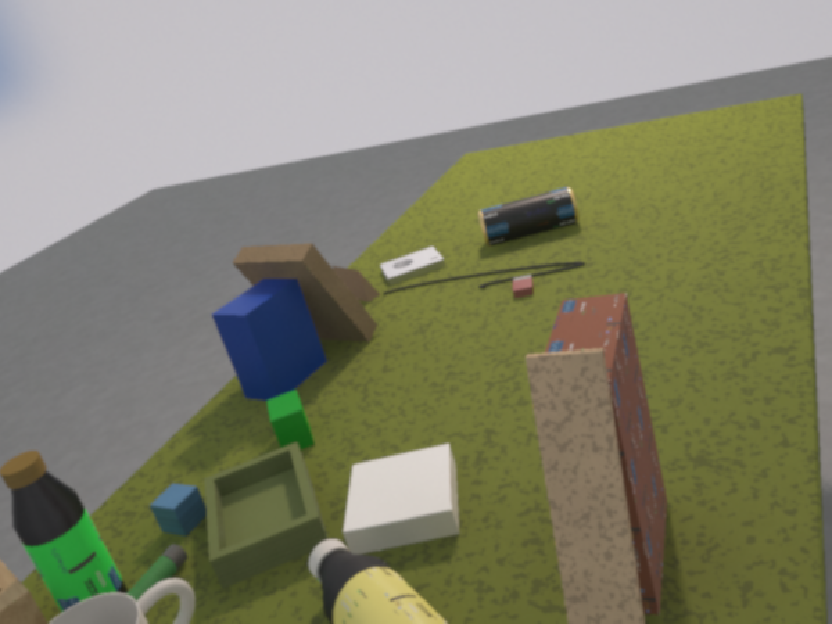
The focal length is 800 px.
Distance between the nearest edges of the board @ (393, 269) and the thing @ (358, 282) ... 0.027 m
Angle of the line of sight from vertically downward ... 67°
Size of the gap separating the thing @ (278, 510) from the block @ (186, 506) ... 0.006 m
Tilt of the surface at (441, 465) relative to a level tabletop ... 2°
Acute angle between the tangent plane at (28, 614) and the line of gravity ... 0°
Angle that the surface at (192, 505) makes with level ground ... 90°
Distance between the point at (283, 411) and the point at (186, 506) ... 0.128 m
